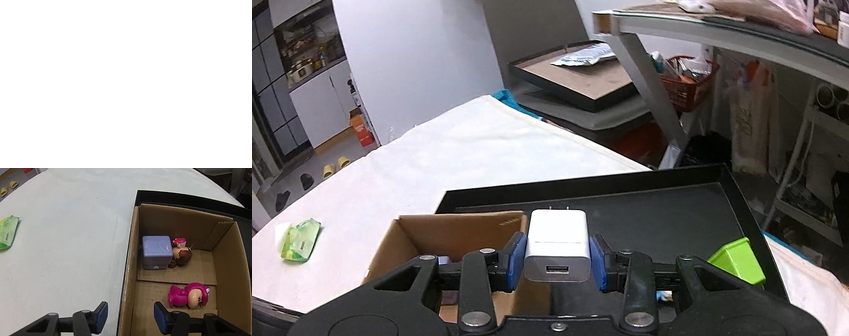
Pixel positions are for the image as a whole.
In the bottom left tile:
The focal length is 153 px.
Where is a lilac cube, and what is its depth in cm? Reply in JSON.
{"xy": [156, 252], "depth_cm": 21.4}
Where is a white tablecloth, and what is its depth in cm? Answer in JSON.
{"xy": [61, 234], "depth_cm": 30.2}
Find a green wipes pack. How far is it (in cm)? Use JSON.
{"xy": [3, 233], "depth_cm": 28.0}
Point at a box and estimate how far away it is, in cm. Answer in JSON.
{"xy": [233, 275], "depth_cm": 18.1}
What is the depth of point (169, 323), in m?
0.10
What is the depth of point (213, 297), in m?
0.23
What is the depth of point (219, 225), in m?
0.19
